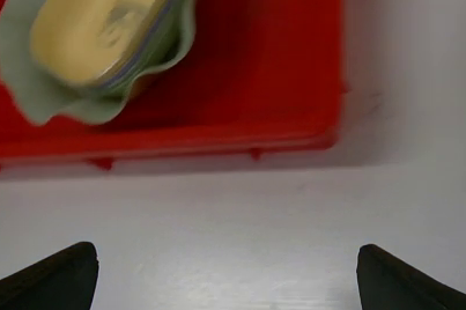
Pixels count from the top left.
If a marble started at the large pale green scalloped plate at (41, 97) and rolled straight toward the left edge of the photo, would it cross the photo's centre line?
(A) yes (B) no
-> B
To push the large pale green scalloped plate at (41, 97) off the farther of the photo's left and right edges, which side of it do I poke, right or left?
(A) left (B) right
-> A
